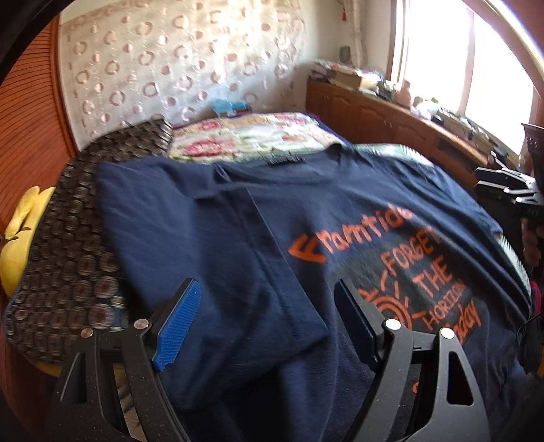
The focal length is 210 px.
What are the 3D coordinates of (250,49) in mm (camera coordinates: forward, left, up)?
(1369, 153, 1616)

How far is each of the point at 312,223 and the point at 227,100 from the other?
1.950m

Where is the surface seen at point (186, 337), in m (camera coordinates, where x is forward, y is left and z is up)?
(0.110, 0.050, -0.068)

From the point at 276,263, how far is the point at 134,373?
0.139 m

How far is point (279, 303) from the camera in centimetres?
14.2

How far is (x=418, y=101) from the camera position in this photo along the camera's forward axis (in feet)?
3.385

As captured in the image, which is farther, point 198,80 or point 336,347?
point 198,80

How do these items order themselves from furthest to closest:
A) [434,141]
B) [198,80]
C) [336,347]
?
[198,80] → [434,141] → [336,347]

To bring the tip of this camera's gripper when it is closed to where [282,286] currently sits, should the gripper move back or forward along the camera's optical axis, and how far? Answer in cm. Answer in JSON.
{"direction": "forward", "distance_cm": 2.4}

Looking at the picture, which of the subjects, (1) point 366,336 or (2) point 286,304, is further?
(2) point 286,304

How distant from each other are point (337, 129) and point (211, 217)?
1.863 meters

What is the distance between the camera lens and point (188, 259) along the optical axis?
0.161 m

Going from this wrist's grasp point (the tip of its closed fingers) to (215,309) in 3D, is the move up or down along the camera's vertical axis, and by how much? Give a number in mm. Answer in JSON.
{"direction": "down", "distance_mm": 24}

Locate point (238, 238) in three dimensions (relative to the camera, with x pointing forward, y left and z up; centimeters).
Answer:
(19.1, 2.6, -0.9)

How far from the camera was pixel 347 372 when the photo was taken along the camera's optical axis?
4.31 inches

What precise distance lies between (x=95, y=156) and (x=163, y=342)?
0.257m

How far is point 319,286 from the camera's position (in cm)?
15.6

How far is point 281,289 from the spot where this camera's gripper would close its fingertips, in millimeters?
27

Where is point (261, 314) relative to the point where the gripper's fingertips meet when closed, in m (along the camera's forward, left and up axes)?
(0.004, 0.003, -0.024)

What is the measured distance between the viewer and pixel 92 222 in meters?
0.129

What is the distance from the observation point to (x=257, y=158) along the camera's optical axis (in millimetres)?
301

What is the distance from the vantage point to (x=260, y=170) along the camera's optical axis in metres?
0.271

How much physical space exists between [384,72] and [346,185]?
1974mm

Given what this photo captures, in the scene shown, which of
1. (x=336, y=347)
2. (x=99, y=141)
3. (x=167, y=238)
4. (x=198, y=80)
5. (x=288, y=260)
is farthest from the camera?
(x=198, y=80)

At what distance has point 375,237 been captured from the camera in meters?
0.199

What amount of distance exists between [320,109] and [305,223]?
6.705ft

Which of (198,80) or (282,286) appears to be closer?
(282,286)
